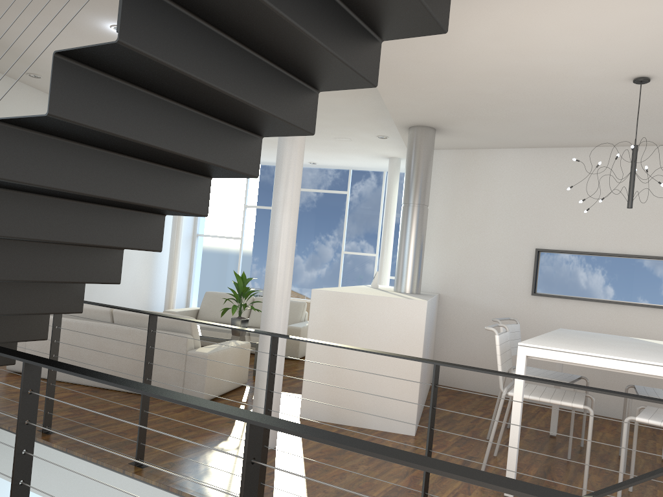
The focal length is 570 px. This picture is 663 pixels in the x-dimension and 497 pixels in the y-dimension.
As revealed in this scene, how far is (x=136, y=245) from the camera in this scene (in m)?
2.42

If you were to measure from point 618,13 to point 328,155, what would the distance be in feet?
16.5

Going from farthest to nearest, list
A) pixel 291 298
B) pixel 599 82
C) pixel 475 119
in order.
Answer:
pixel 291 298
pixel 475 119
pixel 599 82

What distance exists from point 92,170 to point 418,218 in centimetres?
310

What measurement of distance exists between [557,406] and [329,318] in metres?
1.65

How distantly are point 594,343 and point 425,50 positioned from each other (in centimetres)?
178

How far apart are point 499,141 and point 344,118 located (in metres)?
1.44

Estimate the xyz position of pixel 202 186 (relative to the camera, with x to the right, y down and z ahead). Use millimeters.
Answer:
(-533, -319, 2379)

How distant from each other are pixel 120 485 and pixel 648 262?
418 centimetres

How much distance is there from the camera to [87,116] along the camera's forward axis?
1600mm

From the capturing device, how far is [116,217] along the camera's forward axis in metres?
2.32

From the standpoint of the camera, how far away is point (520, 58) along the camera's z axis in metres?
3.05

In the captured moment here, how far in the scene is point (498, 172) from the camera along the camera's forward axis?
5.16m

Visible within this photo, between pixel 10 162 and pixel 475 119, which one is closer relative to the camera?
pixel 10 162

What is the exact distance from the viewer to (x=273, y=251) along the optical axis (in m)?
3.06

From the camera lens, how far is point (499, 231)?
5.13m

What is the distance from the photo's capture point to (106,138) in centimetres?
174

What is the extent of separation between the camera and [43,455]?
2.87 meters

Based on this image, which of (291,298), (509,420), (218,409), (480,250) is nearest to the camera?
(218,409)

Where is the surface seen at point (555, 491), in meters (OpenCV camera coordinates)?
(0.33, 0.33, 0.84)

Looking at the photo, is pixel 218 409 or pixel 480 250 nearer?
pixel 218 409

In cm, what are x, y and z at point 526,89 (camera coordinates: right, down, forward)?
(120, -107, 353)

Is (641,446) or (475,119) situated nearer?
(641,446)
